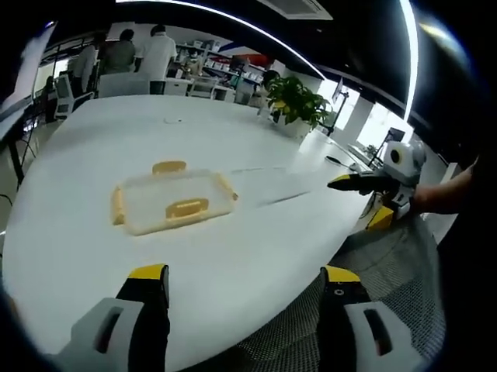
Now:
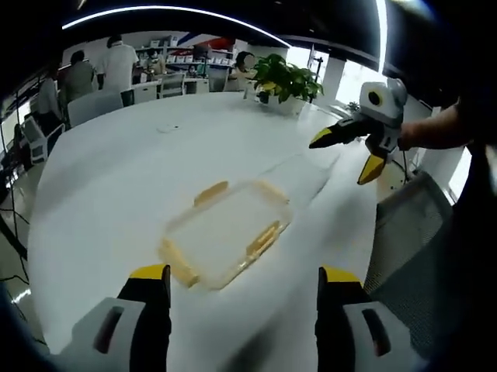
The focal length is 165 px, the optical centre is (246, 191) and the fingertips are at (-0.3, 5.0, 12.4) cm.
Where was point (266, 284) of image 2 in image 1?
[173, 248]
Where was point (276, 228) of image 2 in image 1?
[203, 206]
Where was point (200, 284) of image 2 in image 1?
[124, 226]
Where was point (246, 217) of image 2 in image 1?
[189, 195]
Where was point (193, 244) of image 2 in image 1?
[136, 198]
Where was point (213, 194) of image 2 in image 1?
[171, 170]
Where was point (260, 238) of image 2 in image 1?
[179, 204]
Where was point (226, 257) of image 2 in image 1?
[153, 216]
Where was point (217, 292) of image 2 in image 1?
[132, 237]
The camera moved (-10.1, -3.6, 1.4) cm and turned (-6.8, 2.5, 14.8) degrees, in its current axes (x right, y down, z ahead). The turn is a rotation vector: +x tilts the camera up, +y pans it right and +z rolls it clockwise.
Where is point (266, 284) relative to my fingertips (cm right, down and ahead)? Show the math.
Match in image 1: (173, 248)
Lens distortion: too large to triangulate
Depth ≈ 16.6 cm
Right of the camera ≈ 2.3 cm
Down from the camera ≈ 10.6 cm
From the fingertips = (right, down, depth) - fingertips = (2.3, 10.6, 16.6) - (-0.3, 5.0, 12.4) = (2.6, 5.6, 4.2) cm
Between the fingers? no
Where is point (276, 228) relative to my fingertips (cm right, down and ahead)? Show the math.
Match in image 1: (203, 206)
Lens distortion: small
Corrected for the turn = (203, 206) rotated by (6.8, -2.5, -14.8) degrees = (198, 198)
Disparity in x = 198 - 276 = -78 px
Pixels from centre = 198 - 246 = -48 px
Depth = (focal length × move right - pixels from centre × move ahead) / disparity = (165 × (-10.1) - (-48) × 1.4) / (-78) = (-1666.5 - (-67.2)) / (-78) = -1599.3 / (-78) = 20.5 cm
Right of the camera = (x - centre x) × depth / focal length = (276 - 246) × 20.5 / 165 = 3.7 cm
Down from the camera = (y - centre y) × depth / focal length = (228 - 191) × 20.5 / 165 = 4.6 cm
From the fingertips = (right, down, depth) - fingertips = (3.7, 4.6, 20.5) - (-0.3, 5.0, 12.4) = (4.0, -0.4, 8.1) cm
Between the fingers? no
